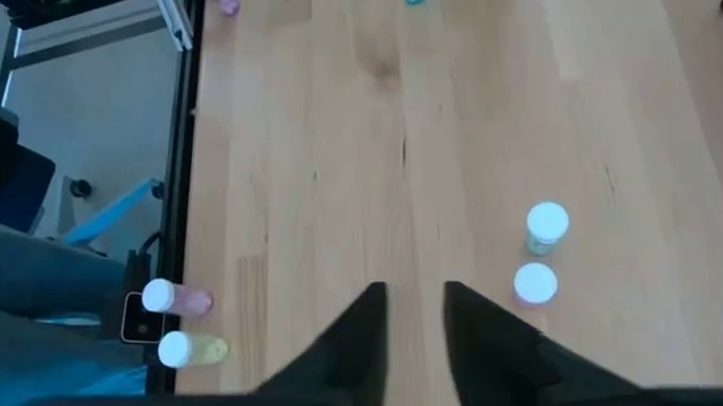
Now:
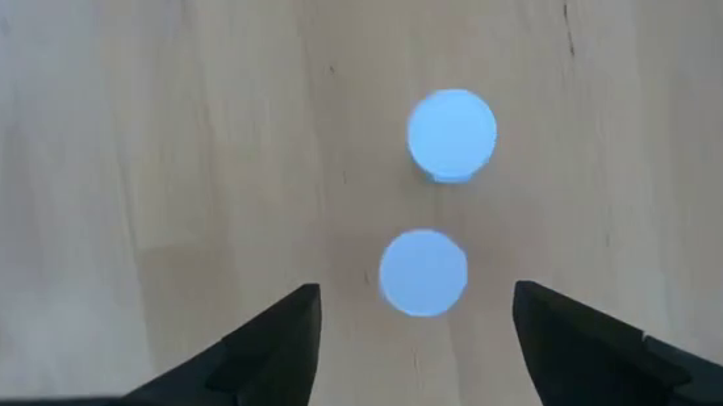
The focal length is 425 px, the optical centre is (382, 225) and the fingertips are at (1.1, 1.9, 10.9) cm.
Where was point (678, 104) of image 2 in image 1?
[680, 216]
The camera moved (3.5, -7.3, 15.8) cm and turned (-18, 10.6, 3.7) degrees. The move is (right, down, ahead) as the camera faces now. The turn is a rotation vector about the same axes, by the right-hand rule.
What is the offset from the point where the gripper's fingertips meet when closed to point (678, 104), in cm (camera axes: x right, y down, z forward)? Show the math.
Same point in image 1: (680, 216)
Lens distortion: small
Without the rotation = (680, 216) rotated by (18, -10.6, -3.7) degrees = (583, 69)
Disparity in x = 583 − 678 = -95 px
Pixels from centre = 583 − 382 = 201 px
Depth = (focal length × move right − pixels from centre × move ahead) ÷ disparity = (425 × 3.5 − 201 × 15.8) ÷ (-95) = (1487.5 − 3175.8) ÷ (-95) = -1688.3 ÷ (-95) = 17.8 cm
Right of the camera ≈ 12.6 cm
Down from the camera ≈ -5.2 cm
Offset = (right, down, depth) − fingertips = (12.6, -5.2, 17.8) − (1.1, 1.9, 10.9) = (11.5, -7.1, 6.9) cm
Between the fingers? no
